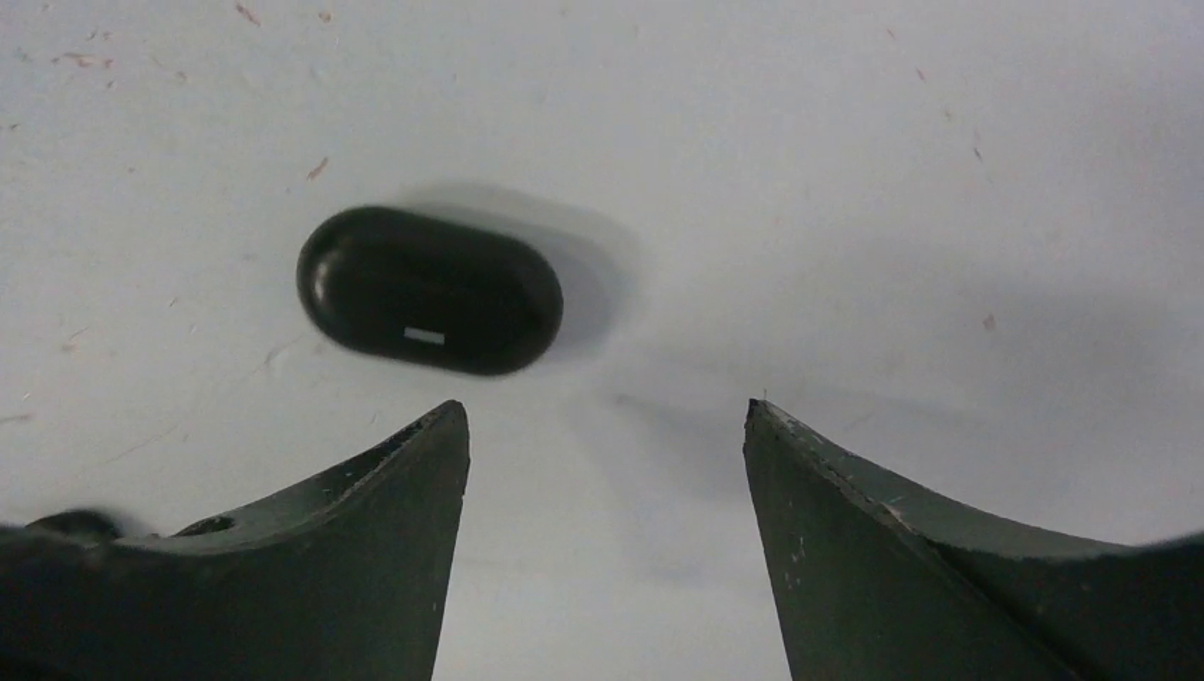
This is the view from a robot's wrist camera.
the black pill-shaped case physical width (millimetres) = 37
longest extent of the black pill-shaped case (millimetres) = 66
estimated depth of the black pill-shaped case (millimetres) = 152
